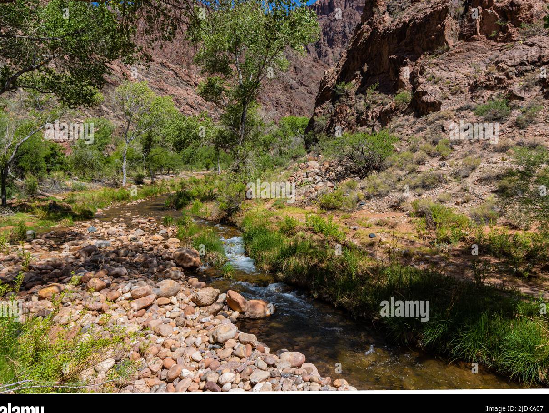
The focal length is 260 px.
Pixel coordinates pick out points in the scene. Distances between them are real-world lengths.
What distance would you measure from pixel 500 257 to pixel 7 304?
9998 millimetres

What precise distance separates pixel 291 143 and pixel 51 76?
32.3 meters

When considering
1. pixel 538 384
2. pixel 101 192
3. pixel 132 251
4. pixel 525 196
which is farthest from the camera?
pixel 101 192

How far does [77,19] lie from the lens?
704cm

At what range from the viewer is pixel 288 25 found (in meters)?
5.72

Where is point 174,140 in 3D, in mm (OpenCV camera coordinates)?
(-6952, -4544, 18063)

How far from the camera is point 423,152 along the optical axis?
51.7 ft

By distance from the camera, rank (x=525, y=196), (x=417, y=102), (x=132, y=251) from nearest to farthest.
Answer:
(x=525, y=196) < (x=132, y=251) < (x=417, y=102)

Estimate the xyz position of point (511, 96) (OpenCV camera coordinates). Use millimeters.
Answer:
(14829, -6844, 16622)

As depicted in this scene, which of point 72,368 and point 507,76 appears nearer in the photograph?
point 72,368

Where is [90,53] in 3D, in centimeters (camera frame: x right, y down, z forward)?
(-517, -426, 730)

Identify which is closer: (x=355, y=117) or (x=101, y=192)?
(x=101, y=192)

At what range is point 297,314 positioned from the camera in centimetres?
552

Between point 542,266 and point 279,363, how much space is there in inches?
257

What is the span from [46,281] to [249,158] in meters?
10.9

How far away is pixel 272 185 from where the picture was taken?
17.3 metres

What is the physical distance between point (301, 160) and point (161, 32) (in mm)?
20918

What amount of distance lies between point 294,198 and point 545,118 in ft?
45.8

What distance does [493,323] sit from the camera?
154 inches

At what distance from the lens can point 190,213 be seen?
14094 mm

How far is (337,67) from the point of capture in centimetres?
3909

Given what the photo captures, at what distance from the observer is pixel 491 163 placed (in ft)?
40.2
